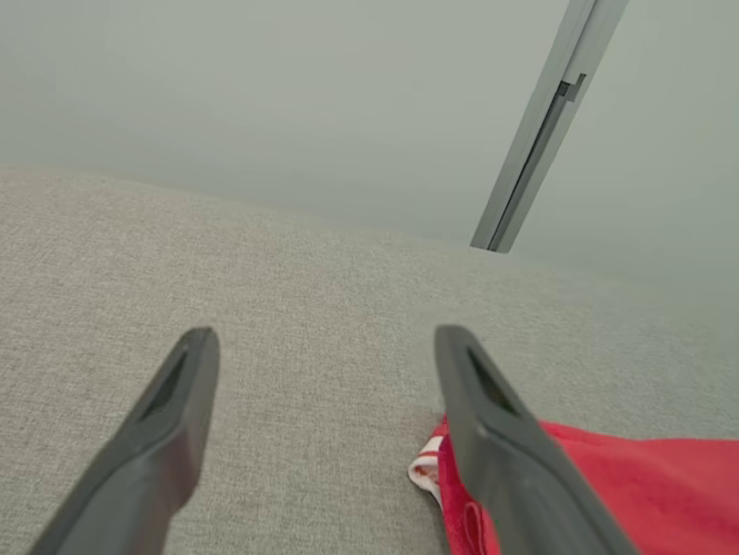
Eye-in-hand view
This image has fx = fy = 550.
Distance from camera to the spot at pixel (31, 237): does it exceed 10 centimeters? Yes.
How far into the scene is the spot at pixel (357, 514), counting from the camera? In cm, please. 21 centimeters.
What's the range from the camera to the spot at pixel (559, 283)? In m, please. 0.45 meters.
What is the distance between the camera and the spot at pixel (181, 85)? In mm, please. 628 millimeters.
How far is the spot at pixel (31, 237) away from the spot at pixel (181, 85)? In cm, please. 37 centimeters.
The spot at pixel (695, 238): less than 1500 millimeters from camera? Yes.
